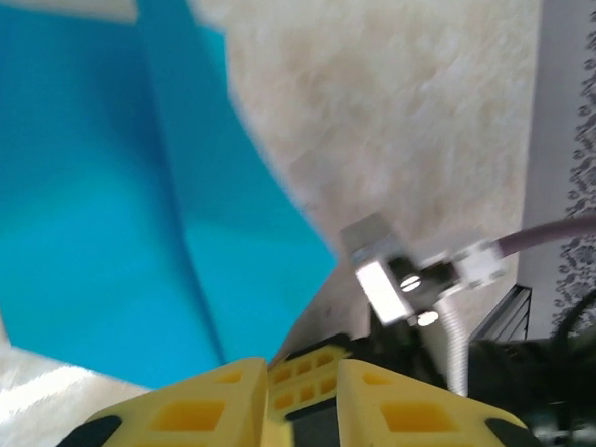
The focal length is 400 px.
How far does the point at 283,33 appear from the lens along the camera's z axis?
0.626 feet

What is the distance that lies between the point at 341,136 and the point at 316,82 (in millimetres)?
35

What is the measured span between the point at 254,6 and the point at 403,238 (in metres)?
0.197

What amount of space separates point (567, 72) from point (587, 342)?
1.714 ft

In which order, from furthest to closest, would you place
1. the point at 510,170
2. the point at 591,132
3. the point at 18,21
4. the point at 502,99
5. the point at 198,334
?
the point at 591,132, the point at 510,170, the point at 502,99, the point at 198,334, the point at 18,21

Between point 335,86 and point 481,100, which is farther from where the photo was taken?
point 481,100

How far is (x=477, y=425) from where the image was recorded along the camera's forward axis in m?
0.060

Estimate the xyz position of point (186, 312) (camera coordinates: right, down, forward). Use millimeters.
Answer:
(-49, 39, 171)

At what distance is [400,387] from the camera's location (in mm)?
73

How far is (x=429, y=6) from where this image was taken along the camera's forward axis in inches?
11.24

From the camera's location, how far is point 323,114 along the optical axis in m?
0.219

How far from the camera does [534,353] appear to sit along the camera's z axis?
0.591 ft

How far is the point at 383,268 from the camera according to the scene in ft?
0.517

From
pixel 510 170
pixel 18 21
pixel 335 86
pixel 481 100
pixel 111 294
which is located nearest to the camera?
pixel 18 21

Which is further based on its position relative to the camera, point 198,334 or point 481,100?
point 481,100

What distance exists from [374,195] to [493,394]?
0.459ft

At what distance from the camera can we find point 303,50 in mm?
201

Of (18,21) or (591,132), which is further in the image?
(591,132)

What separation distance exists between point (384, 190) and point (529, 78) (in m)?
0.338

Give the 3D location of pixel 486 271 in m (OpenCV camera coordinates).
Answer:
(0.072, 0.018, 0.148)

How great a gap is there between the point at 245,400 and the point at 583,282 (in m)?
0.693

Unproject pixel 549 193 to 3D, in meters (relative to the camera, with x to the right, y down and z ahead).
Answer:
(0.379, -0.045, 0.590)

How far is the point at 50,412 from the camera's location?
0.137m
